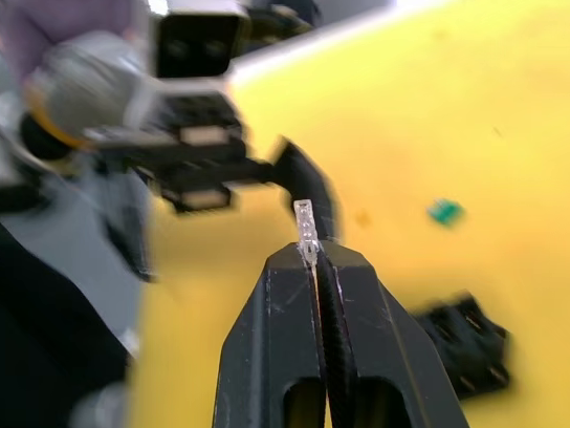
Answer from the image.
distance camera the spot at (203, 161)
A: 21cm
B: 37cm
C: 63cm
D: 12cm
A
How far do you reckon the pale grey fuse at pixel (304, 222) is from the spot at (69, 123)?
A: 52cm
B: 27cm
B
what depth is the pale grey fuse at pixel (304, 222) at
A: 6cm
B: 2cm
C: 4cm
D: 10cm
D
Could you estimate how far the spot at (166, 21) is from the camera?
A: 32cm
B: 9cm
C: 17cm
C
